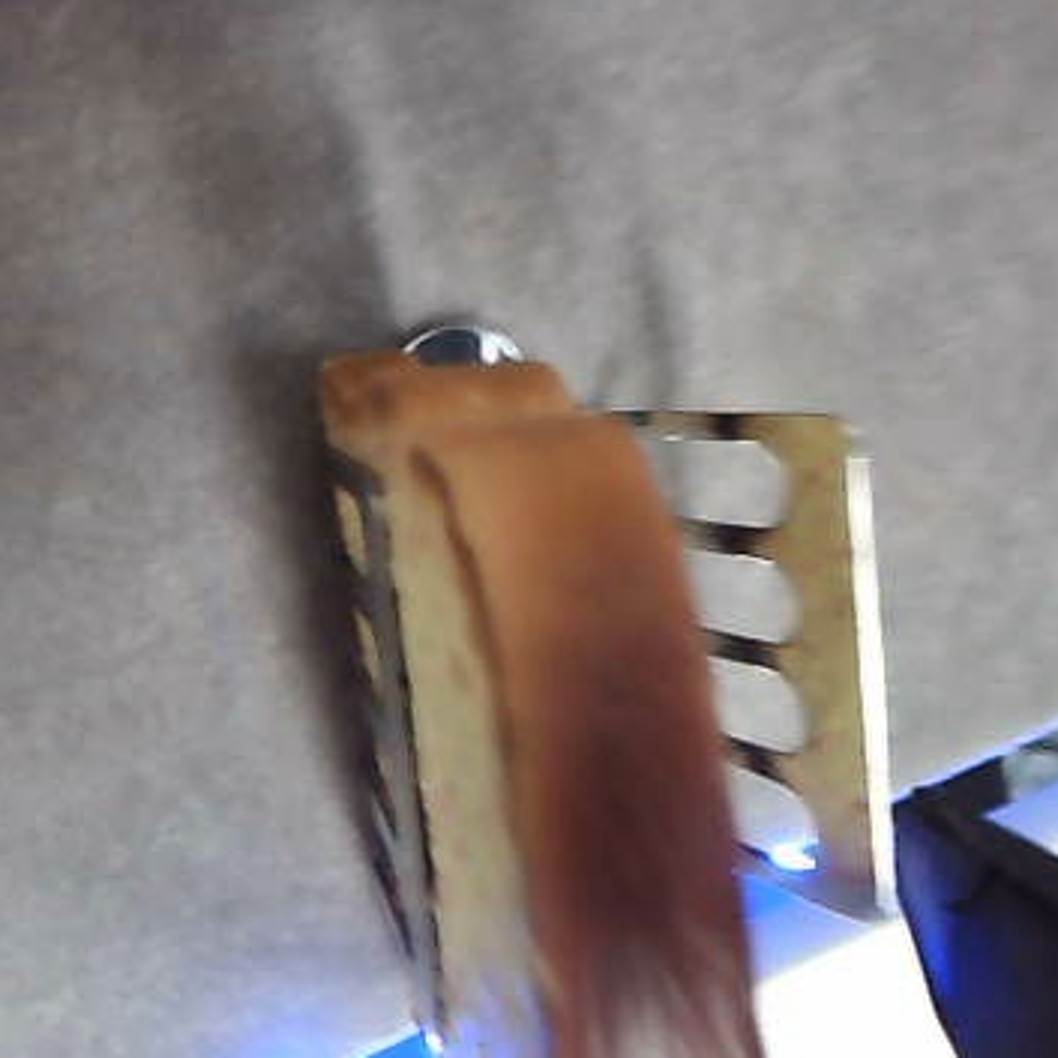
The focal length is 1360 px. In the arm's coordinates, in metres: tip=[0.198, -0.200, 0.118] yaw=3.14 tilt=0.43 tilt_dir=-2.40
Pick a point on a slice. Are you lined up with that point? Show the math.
Slice: at (570, 837)
Going straight down, the gripper lands at: (441, 840)
Offset right in the image ≈ 0.000 m
Offset up in the image ≈ 0.008 m
Image right, in the arm's axes = (cos(yaw), sin(yaw)) = (cos(3.14), sin(3.14)) = (-1.000, 0.002)
Image up, in the arm's axes = (-sin(yaw), cos(yaw)) = (-0.002, -1.000)
Move = offset right * image right + offset up * image up = 0.000 * (-1.000, 0.002) + 0.008 * (-0.002, -1.000) = (0.000, -0.008) m
Target = tip + move = (0.198, -0.200) + (0.000, -0.008) = (0.198, -0.208) m
Length of the move = sqrt(0.000^2 + (-0.008)^2) = 0.008 m
Lined up (within 0.02 m)? 0.008 < 0.02, so yes
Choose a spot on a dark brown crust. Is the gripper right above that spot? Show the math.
Dark brown crust: at (582, 744)
Going straight down, the gripper lands at: (441, 840)
Offset right in the image ≈ 0.001 m
Offset up in the image ≈ 0.015 m
Image right, in the arm's axes = (cos(yaw), sin(yaw)) = (cos(3.14), sin(3.14)) = (-1.000, 0.002)
Image up, in the arm's axes = (-sin(yaw), cos(yaw)) = (-0.002, -1.000)
Move = offset right * image right + offset up * image up = 0.001 * (-1.000, 0.002) + 0.015 * (-0.002, -1.000) = (-0.001, -0.015) m
Target = tip + move = (0.198, -0.200) + (-0.001, -0.015) = (0.197, -0.215) m
Length of the move = sqrt((-0.001)^2 + (-0.015)^2) = 0.015 m
Lined up (within 0.02 m)? 0.015 < 0.02, so yes
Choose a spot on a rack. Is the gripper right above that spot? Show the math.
Rack: at (786, 633)
Going straight down, the gripper lands at: (441, 840)
Offset right in the image ≈ 0.087 m
Offset up in the image ≈ 0.007 m
Image right, in the arm's axes = (cos(yaw), sin(yaw)) = (cos(3.14), sin(3.14)) = (-1.000, 0.002)
Image up, in the arm's axes = (-sin(yaw), cos(yaw)) = (-0.002, -1.000)
Move = offset right * image right + offset up * image up = 0.087 * (-1.000, 0.002) + 0.007 * (-0.002, -1.000) = (-0.087, -0.007) m
Target = tip + move = (0.198, -0.200) + (-0.087, -0.007) = (0.111, -0.207) m
Length of the move = sqrt((-0.087)^2 + (-0.007)^2) = 0.087 m
Lined up (within 0.02 m)? 0.087 >= 0.02, so no
